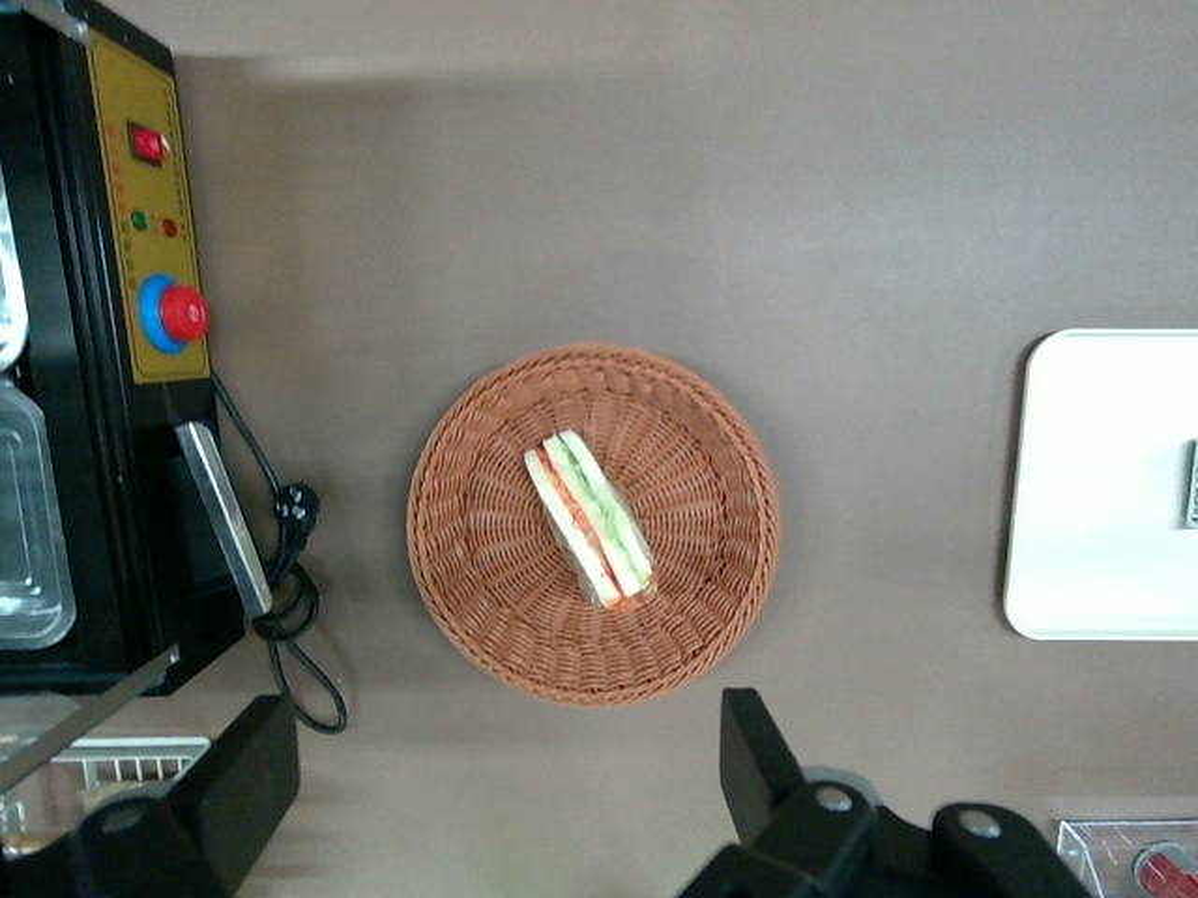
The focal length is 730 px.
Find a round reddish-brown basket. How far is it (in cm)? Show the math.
Pixel: (468, 549)
Edge pixels: (407, 525), (779, 525)
Size in the image = 779 − 407 = 372 px
Actual size ≈ 29.3 cm
Distance = focal length × actual size / size in the image = 730 × 29.3 / 372 = 57.5 cm
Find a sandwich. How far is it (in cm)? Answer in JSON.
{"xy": [588, 521], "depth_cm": 54.3}
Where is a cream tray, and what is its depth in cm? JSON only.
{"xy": [1095, 496], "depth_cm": 61.3}
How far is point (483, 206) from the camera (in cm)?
59.0
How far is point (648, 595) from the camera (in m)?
0.62
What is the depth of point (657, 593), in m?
0.62
